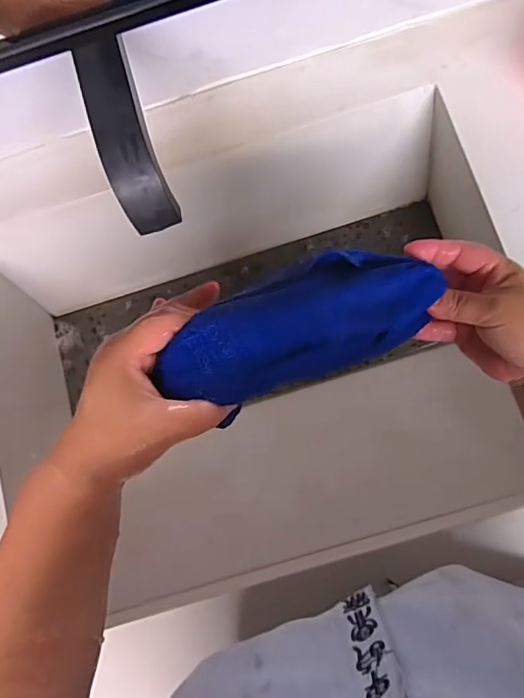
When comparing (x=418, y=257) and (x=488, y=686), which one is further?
(x=418, y=257)

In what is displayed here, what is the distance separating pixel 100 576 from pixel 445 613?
20.6 cm

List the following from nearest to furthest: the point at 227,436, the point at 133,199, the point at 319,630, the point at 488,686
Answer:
the point at 488,686 → the point at 319,630 → the point at 133,199 → the point at 227,436

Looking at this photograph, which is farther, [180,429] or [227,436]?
[227,436]

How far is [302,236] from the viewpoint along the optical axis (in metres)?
0.675

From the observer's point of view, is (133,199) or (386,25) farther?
(386,25)

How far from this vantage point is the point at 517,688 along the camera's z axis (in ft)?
0.675

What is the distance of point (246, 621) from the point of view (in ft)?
1.548

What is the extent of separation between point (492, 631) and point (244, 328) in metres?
0.194

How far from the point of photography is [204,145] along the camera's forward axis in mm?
549

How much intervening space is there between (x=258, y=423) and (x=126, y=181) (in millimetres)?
320

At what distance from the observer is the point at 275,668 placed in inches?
10.31

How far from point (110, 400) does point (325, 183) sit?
1.422 feet

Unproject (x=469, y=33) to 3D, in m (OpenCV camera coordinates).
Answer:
(0.226, -0.345, 0.523)

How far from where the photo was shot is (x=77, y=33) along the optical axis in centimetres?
22.6

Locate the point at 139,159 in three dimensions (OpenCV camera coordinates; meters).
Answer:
(-0.095, -0.149, 0.394)

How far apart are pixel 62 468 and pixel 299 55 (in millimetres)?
484

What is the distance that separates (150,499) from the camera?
1.789 feet

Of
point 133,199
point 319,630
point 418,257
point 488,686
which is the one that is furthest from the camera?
point 133,199

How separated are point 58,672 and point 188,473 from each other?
0.275 meters

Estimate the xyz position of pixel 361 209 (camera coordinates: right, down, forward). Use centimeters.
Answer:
(13.6, -19.0, 67.0)

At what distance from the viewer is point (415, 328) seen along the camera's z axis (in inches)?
13.33

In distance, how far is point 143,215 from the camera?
0.419 meters
